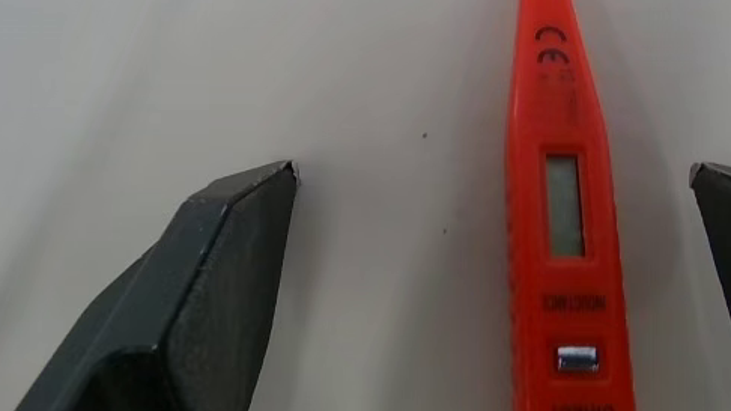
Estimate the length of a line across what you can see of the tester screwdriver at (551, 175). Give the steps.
Real size ≈ 1.6 cm
Edge pixels: (507, 177), (611, 174)
Size in pixels = √((611 − 507)² + (177 − 174)²) = 104 px
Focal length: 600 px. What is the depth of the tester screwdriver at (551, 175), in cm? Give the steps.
Distance from the camera = focal length × real size ÷ size in pixels = 600 × 1.6 ÷ 104 = 9.2 cm
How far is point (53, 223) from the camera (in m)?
0.100
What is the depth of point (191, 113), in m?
0.107
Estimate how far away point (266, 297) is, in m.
0.090
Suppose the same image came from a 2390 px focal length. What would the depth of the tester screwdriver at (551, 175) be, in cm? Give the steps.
Distance from the camera = focal length × real size ÷ size in pixels = 2390 × 1.6 ÷ 104 = 36.8 cm
